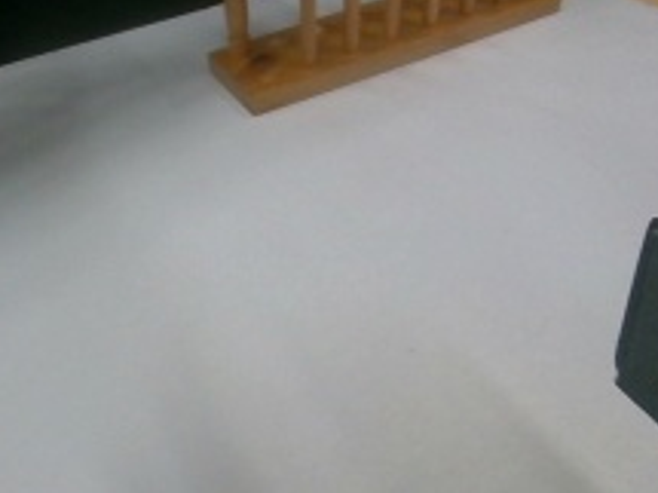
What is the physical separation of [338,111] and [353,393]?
0.638 feet

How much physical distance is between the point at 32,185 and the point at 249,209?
5.02 inches

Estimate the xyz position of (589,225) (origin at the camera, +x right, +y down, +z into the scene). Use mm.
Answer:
(114, -10, 319)

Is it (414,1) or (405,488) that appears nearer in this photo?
(405,488)

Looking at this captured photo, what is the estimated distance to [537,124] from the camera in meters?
0.38

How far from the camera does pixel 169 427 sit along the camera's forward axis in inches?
9.47

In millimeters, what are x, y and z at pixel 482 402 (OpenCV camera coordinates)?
(53, 55, 250)

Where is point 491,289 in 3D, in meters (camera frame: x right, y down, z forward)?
(0.065, 0.017, 0.290)

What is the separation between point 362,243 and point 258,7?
0.28m

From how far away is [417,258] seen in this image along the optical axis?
30.3cm

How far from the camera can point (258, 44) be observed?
0.43 metres

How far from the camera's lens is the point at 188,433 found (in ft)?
0.78

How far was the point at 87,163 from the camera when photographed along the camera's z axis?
0.36m

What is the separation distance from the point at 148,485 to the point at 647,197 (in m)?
0.26

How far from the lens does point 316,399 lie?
0.25 meters

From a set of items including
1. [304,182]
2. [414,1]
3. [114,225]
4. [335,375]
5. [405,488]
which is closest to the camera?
[405,488]

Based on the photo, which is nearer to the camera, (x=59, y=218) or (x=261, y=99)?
(x=59, y=218)

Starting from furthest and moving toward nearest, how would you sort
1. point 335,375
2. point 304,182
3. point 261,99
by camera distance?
point 261,99 > point 304,182 > point 335,375

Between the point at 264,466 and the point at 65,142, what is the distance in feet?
0.80

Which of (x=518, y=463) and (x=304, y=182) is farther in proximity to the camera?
(x=304, y=182)

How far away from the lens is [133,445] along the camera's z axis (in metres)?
0.23

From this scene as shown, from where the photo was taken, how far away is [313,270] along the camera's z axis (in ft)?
0.98

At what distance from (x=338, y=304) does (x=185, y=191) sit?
0.363 ft
